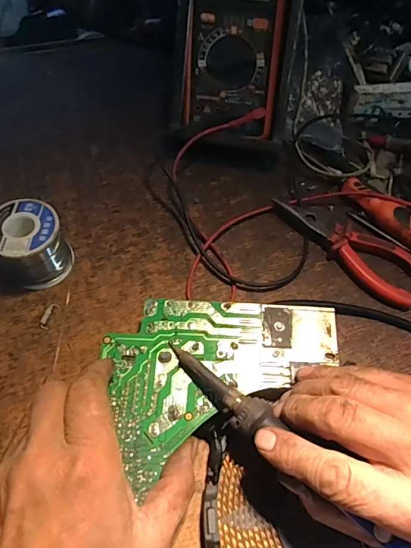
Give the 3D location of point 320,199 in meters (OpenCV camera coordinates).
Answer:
(0.113, -0.073, 0.404)

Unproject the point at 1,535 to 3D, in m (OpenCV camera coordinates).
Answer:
(-0.095, 0.123, 0.206)

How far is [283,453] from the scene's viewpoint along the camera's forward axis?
0.717 ft

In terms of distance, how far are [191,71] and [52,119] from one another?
0.156 m

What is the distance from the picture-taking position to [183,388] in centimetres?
28.3

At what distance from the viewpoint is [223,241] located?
380 millimetres

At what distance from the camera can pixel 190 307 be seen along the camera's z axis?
31.1cm

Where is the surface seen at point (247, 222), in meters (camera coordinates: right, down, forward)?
(0.040, -0.048, 0.390)

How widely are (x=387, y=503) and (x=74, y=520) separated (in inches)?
5.80

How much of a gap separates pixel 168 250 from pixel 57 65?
28.2cm

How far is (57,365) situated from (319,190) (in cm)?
28.5

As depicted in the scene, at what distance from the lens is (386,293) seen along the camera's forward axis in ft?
1.140

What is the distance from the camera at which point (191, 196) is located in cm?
40.6

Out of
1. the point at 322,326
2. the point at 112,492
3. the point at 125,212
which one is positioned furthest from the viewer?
the point at 125,212

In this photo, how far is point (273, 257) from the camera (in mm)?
372

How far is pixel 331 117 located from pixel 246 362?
301 millimetres

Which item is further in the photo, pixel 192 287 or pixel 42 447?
pixel 192 287

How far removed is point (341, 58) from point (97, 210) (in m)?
0.313

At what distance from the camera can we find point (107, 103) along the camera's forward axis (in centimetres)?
45.9

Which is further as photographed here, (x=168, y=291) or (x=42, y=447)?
(x=168, y=291)

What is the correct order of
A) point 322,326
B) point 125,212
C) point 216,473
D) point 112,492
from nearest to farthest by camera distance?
point 112,492 < point 216,473 < point 322,326 < point 125,212

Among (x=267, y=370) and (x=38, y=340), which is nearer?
(x=267, y=370)

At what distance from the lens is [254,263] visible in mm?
370
